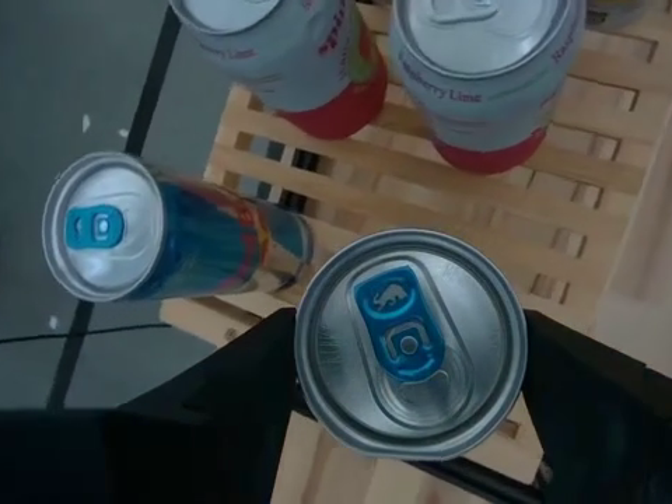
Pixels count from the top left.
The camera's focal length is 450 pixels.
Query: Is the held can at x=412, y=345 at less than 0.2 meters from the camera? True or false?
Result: true
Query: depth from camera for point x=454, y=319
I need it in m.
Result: 0.095 meters
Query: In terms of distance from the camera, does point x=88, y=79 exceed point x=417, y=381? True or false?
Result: true
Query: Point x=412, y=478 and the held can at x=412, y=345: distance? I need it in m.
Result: 0.362 meters
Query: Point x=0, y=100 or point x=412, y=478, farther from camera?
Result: point x=0, y=100
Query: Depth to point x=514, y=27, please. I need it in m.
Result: 0.135 meters
